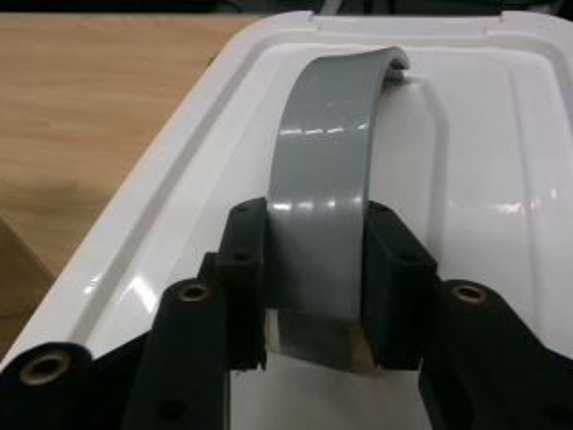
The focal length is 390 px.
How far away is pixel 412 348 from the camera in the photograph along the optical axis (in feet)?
0.252

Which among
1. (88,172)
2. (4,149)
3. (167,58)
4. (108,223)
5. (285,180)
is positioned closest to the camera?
(285,180)

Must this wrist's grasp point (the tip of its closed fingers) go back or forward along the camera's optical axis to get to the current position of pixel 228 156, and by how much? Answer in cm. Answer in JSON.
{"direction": "forward", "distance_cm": 5.7}

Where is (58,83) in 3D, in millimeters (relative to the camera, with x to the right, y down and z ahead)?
(-226, -130, 373)

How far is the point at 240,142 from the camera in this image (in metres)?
0.173

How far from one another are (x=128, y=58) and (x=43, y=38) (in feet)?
0.464

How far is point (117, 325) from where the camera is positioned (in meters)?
0.112

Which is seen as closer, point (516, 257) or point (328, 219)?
point (328, 219)

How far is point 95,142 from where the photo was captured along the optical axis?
0.311m

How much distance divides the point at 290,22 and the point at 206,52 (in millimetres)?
179

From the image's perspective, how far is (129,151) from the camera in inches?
11.77

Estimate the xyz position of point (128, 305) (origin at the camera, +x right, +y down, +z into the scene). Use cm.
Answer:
(-4.9, 2.8, 11.8)

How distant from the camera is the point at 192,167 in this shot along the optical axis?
0.167 m

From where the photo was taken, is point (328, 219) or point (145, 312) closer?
point (328, 219)

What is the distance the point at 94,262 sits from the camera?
0.123 meters

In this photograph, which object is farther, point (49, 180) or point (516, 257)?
point (49, 180)

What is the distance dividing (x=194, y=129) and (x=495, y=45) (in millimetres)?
155

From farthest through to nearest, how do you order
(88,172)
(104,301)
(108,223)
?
(88,172) > (108,223) > (104,301)

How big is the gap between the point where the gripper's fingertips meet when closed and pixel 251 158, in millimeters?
65

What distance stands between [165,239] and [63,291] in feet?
0.122

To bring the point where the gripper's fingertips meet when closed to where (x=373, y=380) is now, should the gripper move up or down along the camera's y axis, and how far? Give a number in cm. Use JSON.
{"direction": "down", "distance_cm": 3.6}

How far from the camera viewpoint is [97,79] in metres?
0.368

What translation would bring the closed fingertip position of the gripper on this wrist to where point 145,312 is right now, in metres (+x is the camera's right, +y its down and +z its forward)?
(-0.046, 0.023, 0.002)

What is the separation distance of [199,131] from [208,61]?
217 mm

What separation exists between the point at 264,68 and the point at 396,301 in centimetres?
16.5

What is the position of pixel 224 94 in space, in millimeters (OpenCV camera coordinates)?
(-30, -59, 189)

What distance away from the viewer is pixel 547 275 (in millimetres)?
110
